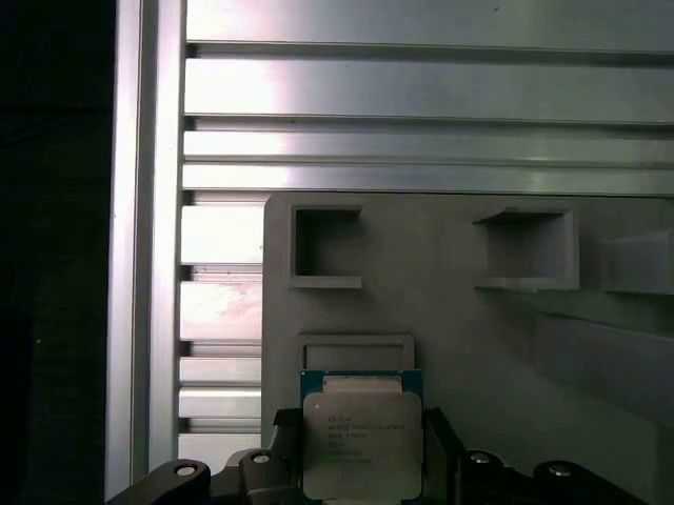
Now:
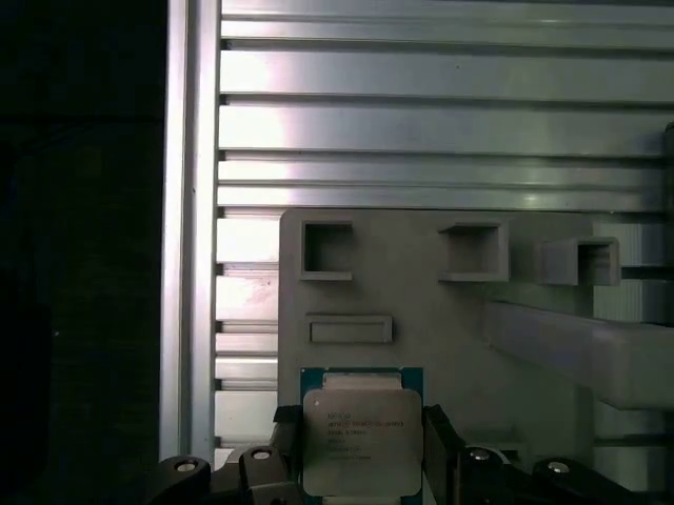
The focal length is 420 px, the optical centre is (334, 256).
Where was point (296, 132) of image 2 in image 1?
[286, 93]
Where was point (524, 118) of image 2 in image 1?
[584, 76]
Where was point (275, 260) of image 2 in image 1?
[259, 260]
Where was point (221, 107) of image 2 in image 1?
[188, 61]
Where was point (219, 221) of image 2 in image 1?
[185, 209]
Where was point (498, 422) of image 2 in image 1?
hidden
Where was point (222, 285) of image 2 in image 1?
[189, 294]
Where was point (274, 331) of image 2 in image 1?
[257, 355]
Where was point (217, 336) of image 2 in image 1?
[182, 361]
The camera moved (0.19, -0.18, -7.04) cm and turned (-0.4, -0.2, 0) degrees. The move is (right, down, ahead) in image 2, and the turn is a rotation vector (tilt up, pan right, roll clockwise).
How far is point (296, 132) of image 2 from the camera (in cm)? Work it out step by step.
In image 1: (286, 93)
Lens distortion: small
Without the rotation = (286, 93) rotated by (0.4, 0.2, 0) degrees = (287, 90)
Disparity in y = 90 - 132 = -42 px
Pixels from centre = 90 - 256 = -166 px
Depth = (focal length · move down - pixels from centre · move ahead) / disparity = (420 · (-0.18) - (-166) · (-7.04)) / (-42) = (-75.6 - 1168.64) / (-42) = -1244.24 / (-42) = 29.6 cm
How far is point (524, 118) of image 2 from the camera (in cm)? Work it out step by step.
In image 1: (584, 76)
Lens distortion: small
Without the rotation = (584, 76) rotated by (0.4, 0.2, 0) degrees = (587, 72)
Disparity in x = 587 - 524 = 63 px
Pixels from centre = 587 - 334 = 253 px
Depth = (focal length · move right - pixels from centre · move ahead) / disparity = (420 · 0.19 - 253 · (-7.04)) / 63 = (79.8 - (-1781.12)) / 63 = 1860.92 / 63 = 29.5 cm
